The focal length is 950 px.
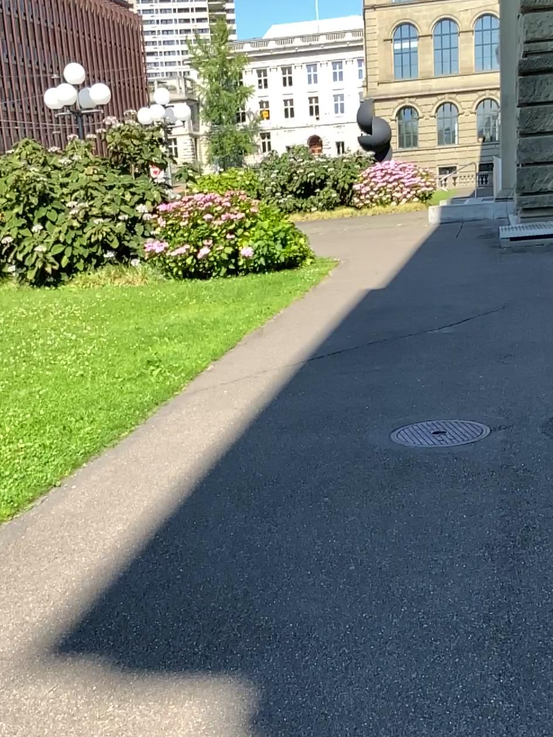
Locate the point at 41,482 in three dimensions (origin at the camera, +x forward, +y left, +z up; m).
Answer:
(4.83, 1.20, -0.59)

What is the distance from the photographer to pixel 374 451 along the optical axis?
4935 mm

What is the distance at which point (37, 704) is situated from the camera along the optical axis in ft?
9.18

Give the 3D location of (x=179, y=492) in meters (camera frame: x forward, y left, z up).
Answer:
(4.60, 0.47, -0.60)

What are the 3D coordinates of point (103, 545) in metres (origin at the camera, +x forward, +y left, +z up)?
(3.99, 0.73, -0.75)

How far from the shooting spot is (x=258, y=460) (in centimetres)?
495

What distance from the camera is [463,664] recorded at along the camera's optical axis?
2.80 m

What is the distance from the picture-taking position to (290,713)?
8.64ft

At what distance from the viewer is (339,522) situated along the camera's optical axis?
4034 mm

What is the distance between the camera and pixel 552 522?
150 inches

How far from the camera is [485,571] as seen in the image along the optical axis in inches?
135

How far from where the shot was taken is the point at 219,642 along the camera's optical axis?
3.09m
